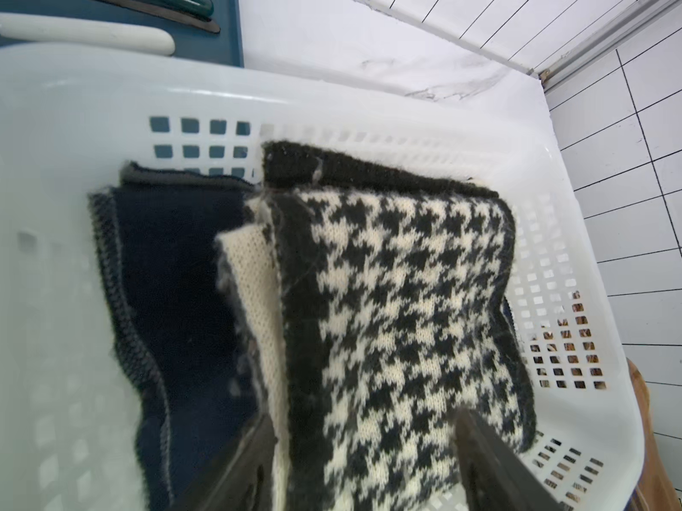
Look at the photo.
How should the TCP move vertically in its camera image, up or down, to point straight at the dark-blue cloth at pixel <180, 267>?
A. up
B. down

A.

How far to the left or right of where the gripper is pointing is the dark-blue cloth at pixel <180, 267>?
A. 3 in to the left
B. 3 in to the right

A.

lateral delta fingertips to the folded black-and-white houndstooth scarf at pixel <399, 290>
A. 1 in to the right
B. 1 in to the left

A.

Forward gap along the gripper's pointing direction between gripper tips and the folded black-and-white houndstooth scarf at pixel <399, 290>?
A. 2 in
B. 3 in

B.

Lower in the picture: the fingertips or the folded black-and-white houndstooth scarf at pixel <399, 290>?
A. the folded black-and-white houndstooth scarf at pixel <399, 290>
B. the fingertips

B.

